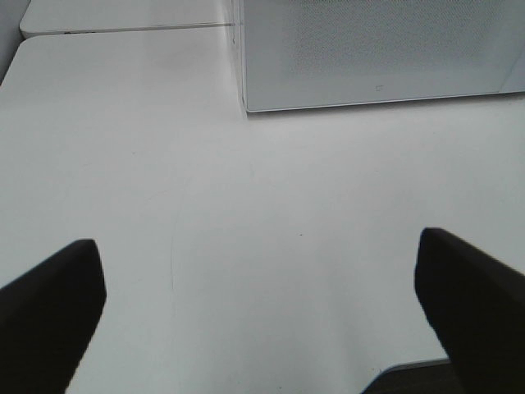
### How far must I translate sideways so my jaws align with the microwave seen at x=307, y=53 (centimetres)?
6.1 centimetres to the right

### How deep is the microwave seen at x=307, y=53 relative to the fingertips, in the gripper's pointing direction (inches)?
about 16.0 inches

